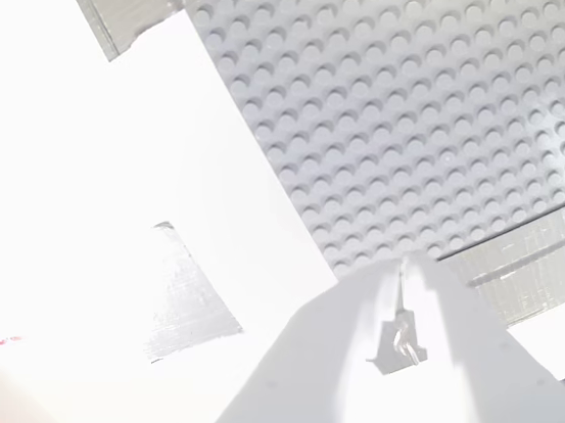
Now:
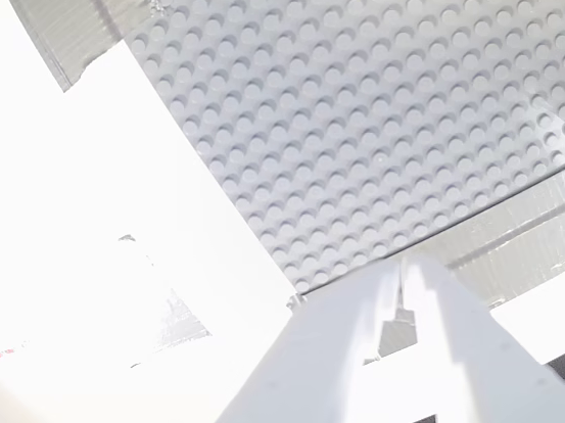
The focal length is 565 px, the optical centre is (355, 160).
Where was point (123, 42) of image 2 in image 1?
[184, 12]
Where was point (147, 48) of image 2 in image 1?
[211, 21]
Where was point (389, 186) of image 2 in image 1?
[453, 186]
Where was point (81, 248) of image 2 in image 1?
[110, 234]
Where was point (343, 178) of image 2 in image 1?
[408, 175]
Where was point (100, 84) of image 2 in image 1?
[153, 55]
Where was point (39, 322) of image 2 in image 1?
[52, 310]
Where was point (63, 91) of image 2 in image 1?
[109, 60]
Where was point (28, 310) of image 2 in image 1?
[41, 296]
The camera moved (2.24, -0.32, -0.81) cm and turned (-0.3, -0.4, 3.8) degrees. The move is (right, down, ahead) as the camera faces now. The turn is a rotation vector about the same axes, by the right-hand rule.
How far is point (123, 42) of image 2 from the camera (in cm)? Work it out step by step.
Match in image 1: (184, 12)
Lens distortion: too large to triangulate
Estimated depth ~ 16.2 cm
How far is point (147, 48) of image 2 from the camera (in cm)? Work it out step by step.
Match in image 1: (211, 21)
Lens distortion: too large to triangulate
Estimated depth ~ 16.4 cm
